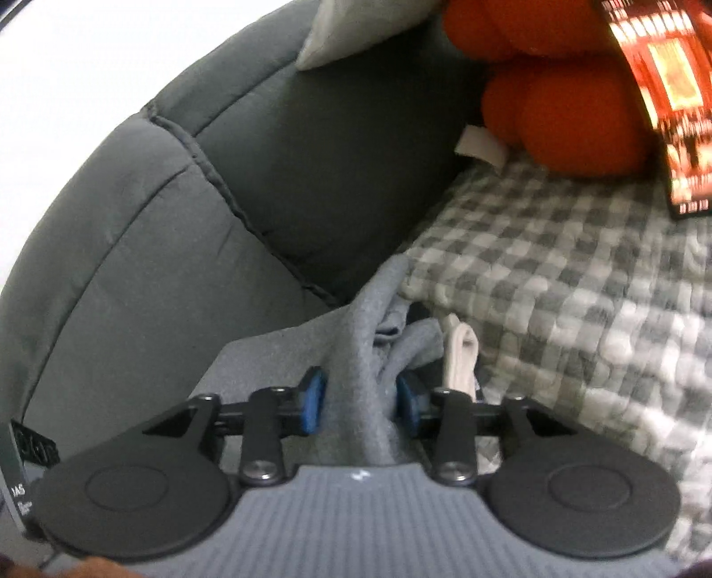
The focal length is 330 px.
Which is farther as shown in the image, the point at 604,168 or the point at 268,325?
the point at 268,325

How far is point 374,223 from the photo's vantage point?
1.200 ft

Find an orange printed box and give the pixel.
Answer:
(668,89)

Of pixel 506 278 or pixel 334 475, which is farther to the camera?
pixel 506 278

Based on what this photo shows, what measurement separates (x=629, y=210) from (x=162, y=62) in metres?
0.76

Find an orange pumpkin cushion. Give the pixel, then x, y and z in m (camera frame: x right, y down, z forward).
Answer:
[556, 111], at (0.168, -0.157, 0.212)

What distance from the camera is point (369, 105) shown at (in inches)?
13.29

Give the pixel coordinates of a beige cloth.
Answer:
[460,355]

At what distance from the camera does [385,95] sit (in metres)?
0.34

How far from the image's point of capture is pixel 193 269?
0.32m

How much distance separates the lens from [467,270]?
25.4 centimetres

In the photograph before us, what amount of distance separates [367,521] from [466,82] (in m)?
0.46

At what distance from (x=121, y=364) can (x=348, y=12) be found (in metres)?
0.45

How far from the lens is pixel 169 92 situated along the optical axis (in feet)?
1.18

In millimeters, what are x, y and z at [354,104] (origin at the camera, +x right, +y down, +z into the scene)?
(-5, -222, 337)

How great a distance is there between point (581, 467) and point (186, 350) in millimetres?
353

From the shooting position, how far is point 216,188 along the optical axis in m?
0.35

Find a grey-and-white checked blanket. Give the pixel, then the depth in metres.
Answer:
[556,289], 0.190 metres

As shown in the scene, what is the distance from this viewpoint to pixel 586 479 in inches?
1.70

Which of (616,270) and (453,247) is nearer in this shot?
(616,270)

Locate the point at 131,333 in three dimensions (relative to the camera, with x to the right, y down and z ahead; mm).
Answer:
(-252, 42, 301)
